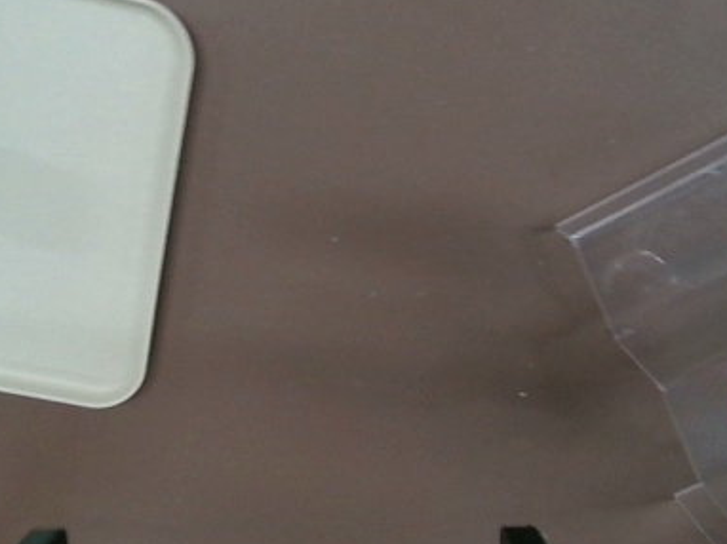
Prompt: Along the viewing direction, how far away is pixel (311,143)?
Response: About 460 millimetres

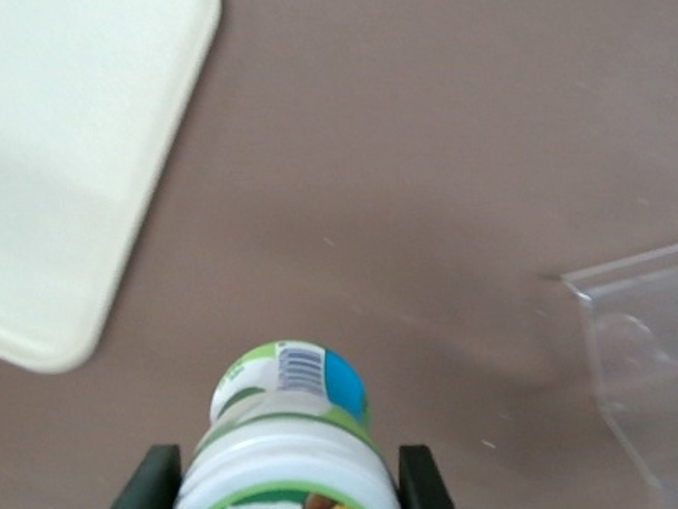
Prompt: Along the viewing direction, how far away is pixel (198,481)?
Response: About 131 millimetres

